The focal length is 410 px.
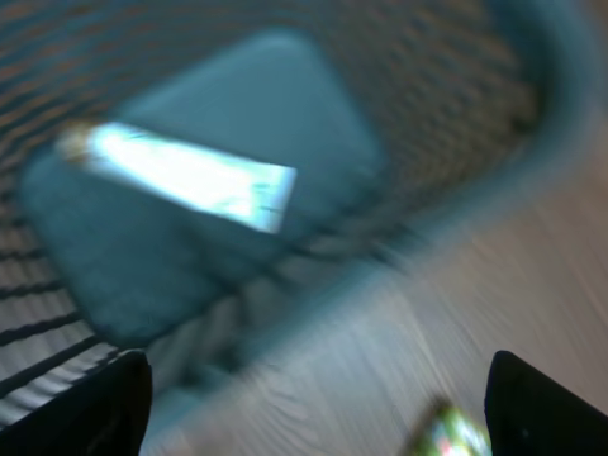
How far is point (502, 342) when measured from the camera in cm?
48.7

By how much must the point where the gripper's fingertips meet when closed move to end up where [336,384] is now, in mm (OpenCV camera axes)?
(36, 142, 366)

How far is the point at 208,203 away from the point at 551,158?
31.2 centimetres

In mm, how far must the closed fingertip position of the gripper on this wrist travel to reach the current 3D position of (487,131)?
263

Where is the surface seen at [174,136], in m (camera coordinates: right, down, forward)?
(-0.140, -0.099, 0.446)

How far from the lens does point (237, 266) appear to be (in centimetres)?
43.2

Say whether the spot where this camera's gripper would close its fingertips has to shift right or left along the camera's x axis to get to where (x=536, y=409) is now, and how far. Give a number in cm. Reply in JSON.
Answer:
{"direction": "right", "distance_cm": 3.8}

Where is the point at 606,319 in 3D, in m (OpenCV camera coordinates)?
(0.381, 0.116, 0.504)

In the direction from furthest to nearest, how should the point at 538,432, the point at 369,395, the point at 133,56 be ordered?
the point at 369,395 → the point at 133,56 → the point at 538,432

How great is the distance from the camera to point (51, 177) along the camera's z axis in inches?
16.59

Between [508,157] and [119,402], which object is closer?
[119,402]

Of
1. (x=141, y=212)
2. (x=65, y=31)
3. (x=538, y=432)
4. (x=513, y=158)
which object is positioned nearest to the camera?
(x=538, y=432)

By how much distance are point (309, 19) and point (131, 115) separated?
21.9 centimetres

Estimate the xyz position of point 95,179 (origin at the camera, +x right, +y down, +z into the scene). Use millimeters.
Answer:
(-214, -50, 426)

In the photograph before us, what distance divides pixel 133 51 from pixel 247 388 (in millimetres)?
359

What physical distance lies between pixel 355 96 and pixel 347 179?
0.091 m

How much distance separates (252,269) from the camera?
0.432 metres

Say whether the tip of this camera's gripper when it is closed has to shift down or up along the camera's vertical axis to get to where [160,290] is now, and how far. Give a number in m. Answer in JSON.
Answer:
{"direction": "down", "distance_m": 0.030}

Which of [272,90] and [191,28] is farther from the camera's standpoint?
[272,90]

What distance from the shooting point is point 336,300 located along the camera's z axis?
0.647 ft

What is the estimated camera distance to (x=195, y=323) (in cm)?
40.8

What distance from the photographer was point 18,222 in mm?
400

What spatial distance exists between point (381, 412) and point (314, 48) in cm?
42.1

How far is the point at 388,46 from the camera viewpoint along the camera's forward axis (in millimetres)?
365

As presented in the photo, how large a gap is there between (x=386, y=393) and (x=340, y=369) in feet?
0.201

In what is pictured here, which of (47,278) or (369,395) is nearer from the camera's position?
(47,278)

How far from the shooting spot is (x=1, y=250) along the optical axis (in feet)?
1.161
